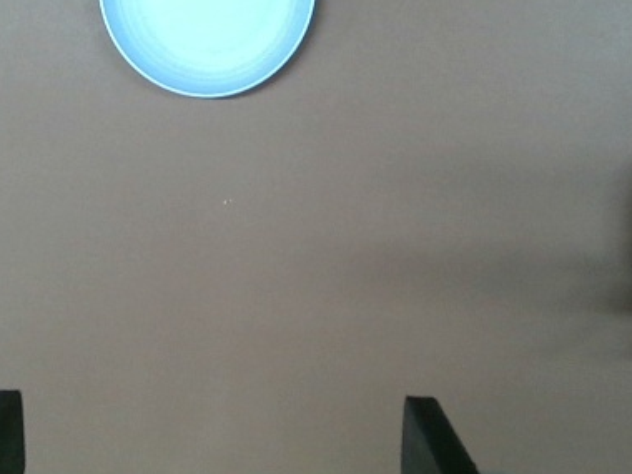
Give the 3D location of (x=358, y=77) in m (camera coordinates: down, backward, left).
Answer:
(-0.151, -0.606, -0.039)

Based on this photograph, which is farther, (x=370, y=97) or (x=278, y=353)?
(x=278, y=353)

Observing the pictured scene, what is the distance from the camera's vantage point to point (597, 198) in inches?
25.26

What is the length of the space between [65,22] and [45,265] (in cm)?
24.7

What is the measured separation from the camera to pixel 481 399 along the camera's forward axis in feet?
2.28

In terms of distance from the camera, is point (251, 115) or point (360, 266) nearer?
point (251, 115)

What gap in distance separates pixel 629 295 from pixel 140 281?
0.49m

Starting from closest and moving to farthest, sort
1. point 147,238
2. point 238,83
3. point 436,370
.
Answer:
point 238,83
point 147,238
point 436,370

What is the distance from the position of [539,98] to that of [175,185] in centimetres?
35.7

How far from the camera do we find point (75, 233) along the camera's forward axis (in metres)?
0.64

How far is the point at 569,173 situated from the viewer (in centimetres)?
63.5

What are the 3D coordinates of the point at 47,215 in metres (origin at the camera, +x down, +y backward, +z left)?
(-0.022, -0.635, 0.274)

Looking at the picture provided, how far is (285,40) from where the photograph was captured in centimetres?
58.3

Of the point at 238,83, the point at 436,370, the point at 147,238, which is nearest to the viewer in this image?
the point at 238,83

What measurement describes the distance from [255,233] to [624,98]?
0.37 meters

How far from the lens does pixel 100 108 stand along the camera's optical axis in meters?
0.61

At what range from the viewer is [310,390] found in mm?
689

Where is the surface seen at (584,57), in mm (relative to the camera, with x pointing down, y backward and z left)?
(-166, -607, -246)

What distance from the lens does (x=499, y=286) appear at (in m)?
0.66

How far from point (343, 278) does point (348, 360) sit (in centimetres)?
8.8

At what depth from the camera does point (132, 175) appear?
626 millimetres

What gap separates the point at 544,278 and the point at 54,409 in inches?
20.90
